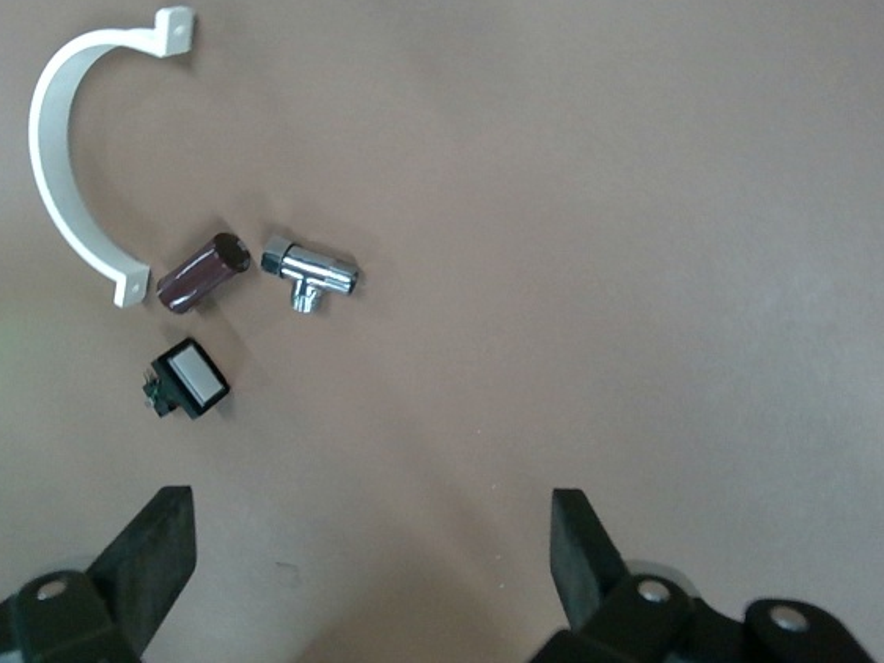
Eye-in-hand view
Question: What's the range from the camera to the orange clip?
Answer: Not in this picture

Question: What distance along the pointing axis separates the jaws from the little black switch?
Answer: 25.3 cm

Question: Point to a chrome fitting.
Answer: (309,274)

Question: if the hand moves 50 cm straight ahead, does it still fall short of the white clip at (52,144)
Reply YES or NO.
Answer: NO

